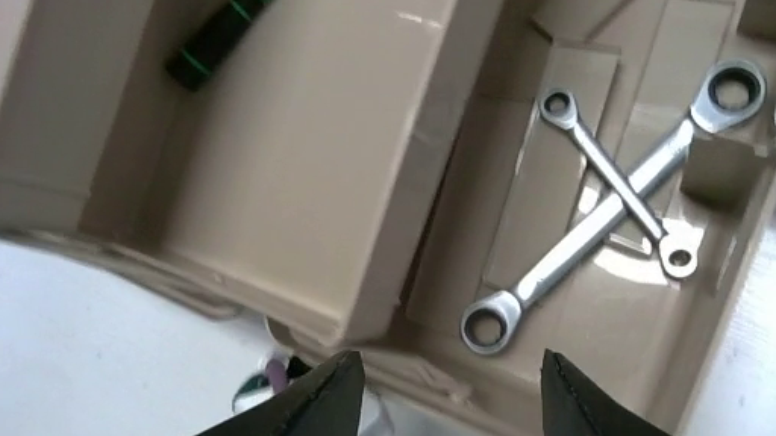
If the camera were rotated 180 degrees about its viewing axis, would the black-handled screwdriver at pixel (211, 44) appear to the left of the gripper?
A. no B. yes
A
Suppose a grasp at the current spot misses the black-handled screwdriver at pixel (211, 44). Seen from the camera, which side of the black-handled screwdriver at pixel (211, 44) did the empty grasp land on, left or right?
A. right B. left
A
